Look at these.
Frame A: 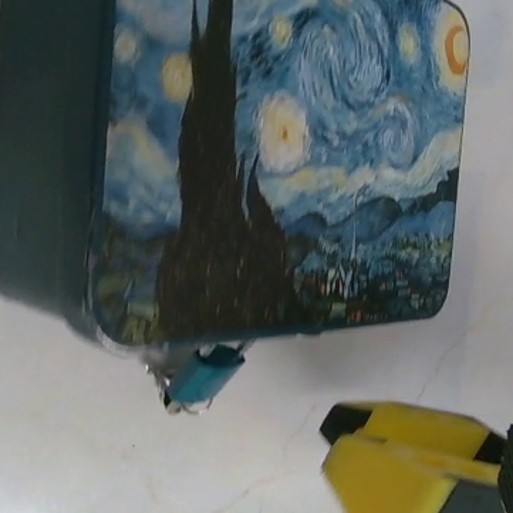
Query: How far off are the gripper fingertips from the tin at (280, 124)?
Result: Approx. 0.110 meters.
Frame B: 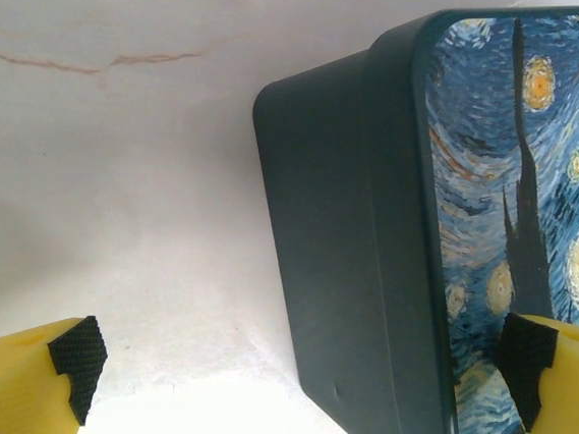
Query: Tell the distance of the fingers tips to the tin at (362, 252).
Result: Approx. 0.026 meters.
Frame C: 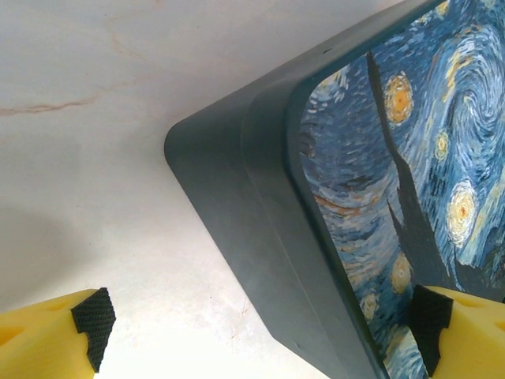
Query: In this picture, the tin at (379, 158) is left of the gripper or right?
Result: Right.
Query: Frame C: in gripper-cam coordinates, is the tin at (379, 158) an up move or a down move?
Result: Up.
